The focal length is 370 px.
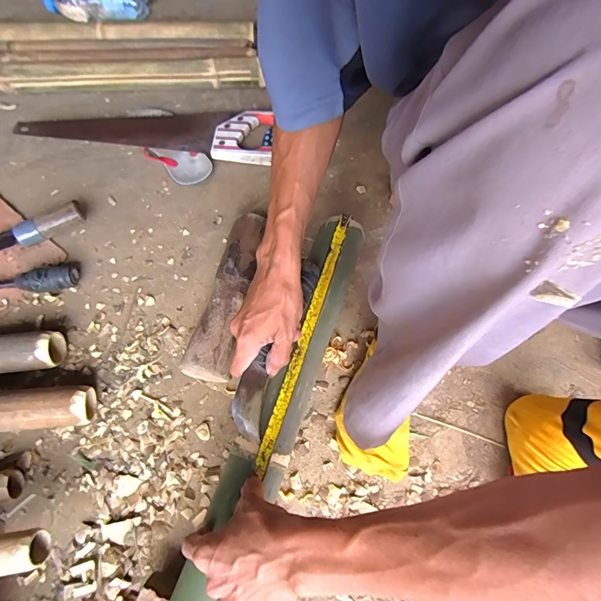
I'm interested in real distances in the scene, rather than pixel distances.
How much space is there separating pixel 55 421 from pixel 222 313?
25.0 cm

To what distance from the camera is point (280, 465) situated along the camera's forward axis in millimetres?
390

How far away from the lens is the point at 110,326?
548mm

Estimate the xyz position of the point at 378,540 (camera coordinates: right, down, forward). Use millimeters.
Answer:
(46, 145, 220)

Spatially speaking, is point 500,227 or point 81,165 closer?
point 500,227

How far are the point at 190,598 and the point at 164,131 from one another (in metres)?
0.697

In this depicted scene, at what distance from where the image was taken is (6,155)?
691 millimetres

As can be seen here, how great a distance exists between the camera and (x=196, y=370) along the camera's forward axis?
1.515ft

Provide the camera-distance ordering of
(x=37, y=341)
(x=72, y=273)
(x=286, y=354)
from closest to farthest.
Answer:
(x=286, y=354)
(x=37, y=341)
(x=72, y=273)

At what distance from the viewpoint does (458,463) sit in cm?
47.5

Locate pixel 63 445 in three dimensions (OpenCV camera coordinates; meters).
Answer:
(-0.317, 0.195, 0.473)

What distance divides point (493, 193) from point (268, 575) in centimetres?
28.1

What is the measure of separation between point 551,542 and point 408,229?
0.526 ft

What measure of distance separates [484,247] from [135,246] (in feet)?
1.929

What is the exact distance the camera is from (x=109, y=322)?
55.1 cm

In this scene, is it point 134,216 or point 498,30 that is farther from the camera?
point 134,216

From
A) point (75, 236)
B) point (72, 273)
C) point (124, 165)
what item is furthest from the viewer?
point (124, 165)

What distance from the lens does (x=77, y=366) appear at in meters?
0.519

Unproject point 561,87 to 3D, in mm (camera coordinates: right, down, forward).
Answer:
(65, -53, 100)

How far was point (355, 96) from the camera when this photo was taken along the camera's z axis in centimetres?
37.4

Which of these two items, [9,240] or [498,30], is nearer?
[498,30]

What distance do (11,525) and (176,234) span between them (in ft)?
1.499

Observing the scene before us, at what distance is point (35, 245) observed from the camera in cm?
59.3
